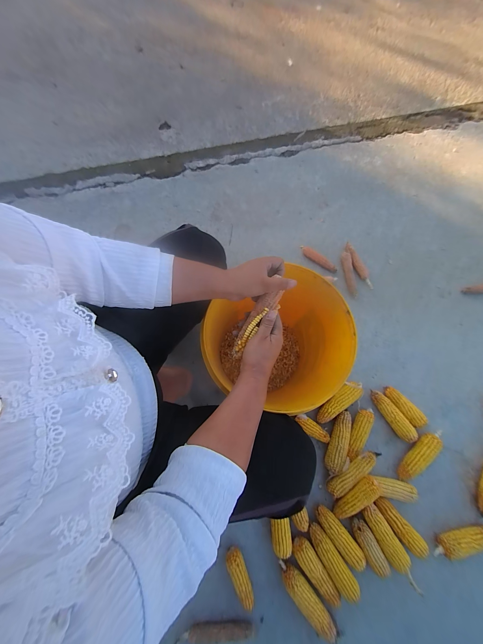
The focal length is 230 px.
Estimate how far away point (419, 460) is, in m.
0.676
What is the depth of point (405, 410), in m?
0.712
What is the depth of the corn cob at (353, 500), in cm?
63.1
